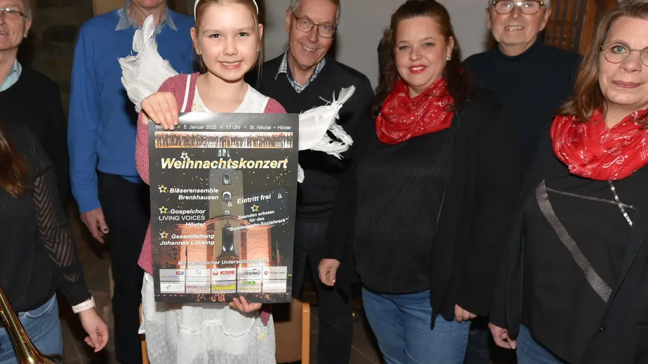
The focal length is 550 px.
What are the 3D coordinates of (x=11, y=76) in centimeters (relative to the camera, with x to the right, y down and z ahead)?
(-153, -52, 260)

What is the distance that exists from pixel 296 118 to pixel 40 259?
1.03 meters

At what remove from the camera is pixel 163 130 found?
1.42 m

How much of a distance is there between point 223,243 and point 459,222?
95 cm

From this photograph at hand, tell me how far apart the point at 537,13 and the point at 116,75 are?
6.67 ft

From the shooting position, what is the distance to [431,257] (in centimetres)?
213

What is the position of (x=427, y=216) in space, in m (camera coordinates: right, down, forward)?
(0.38, 0.13, 2.11)

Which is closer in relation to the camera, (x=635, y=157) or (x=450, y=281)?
(x=635, y=157)

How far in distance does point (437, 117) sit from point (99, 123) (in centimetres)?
169

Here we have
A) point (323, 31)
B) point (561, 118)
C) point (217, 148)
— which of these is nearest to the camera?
point (217, 148)

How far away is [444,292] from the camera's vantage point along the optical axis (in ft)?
6.90

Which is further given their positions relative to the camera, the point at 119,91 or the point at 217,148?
the point at 119,91

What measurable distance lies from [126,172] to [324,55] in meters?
1.14

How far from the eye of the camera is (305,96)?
2.65 m

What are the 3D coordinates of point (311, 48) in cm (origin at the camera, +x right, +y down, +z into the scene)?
(-6, -62, 257)

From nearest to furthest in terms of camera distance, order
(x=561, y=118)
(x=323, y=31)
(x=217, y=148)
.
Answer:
(x=217, y=148), (x=561, y=118), (x=323, y=31)

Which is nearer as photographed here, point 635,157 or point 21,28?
point 635,157

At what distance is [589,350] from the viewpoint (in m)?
1.71

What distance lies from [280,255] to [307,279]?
9.27ft

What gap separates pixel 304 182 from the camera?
266 centimetres

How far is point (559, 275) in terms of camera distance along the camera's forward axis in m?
1.79

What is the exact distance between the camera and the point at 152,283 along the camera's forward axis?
1.67 meters

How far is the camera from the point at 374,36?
615 centimetres
